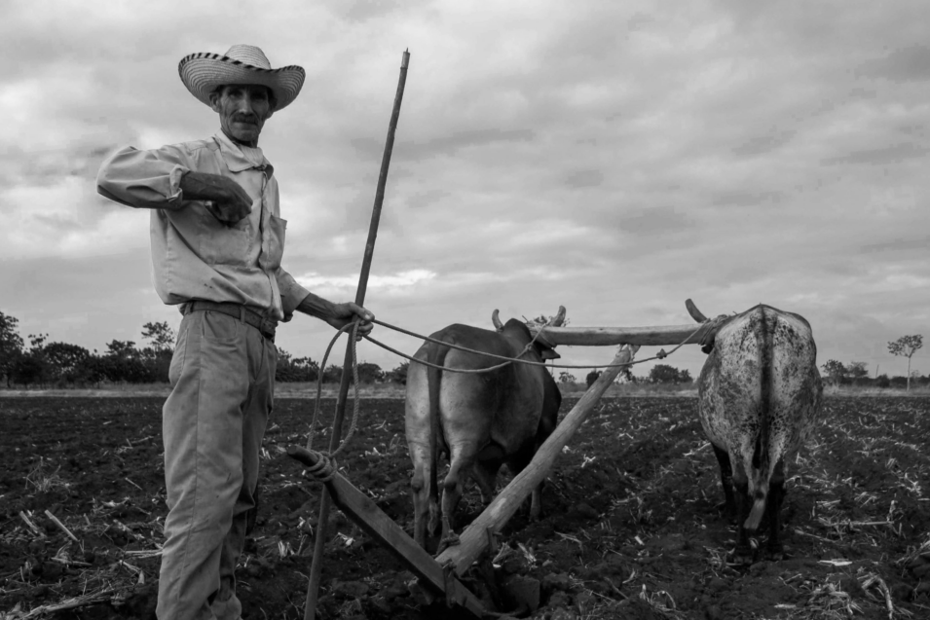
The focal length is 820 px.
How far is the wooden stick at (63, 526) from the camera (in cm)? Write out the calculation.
Edge pixels: (44, 510), (78, 542)
True span ≈ 30.8 cm
Apparent span = √((78 − 44)² + (542 − 510)²) = 47 px
Depth = focal length × true span / apparent span = 820 × 30.8 / 47 = 537.4 cm
